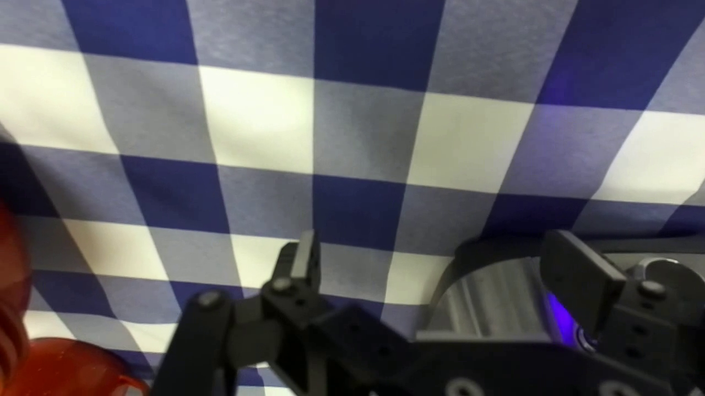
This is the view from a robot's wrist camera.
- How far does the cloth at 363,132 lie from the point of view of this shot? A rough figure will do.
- Around 16 cm.
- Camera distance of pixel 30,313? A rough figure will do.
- Around 26 cm.
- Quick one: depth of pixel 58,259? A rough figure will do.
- Around 22 cm.
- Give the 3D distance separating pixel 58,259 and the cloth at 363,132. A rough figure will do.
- Around 19 cm.
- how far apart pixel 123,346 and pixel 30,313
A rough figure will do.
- Around 6 cm.
